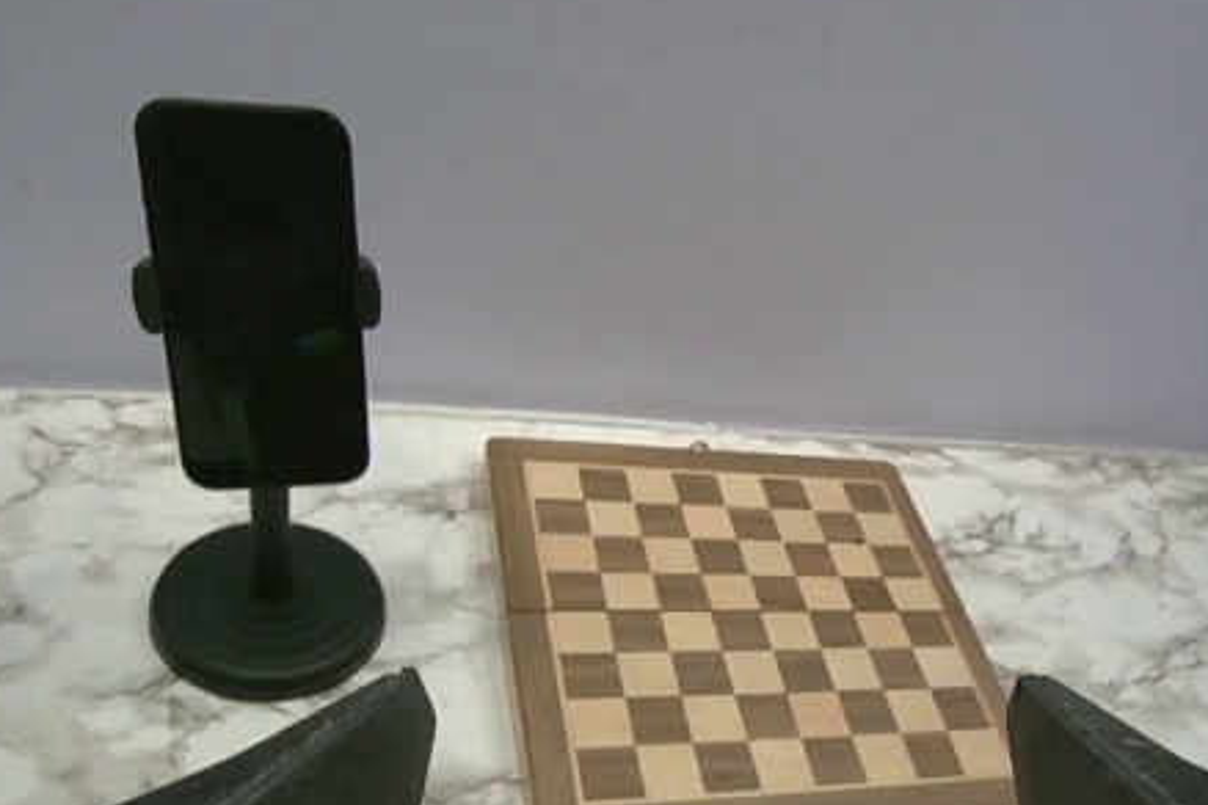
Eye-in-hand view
<question>Is it false that the low round-based stand at (268,610) is smaller than the wooden chessboard at (751,676) in real life?
a: yes b: no</question>
<answer>b</answer>
<question>If a gripper can open just wide enough to grasp the wooden chessboard at (751,676), can it open wide enough to grasp the low round-based stand at (268,610)?
a: no b: yes</question>
<answer>b</answer>
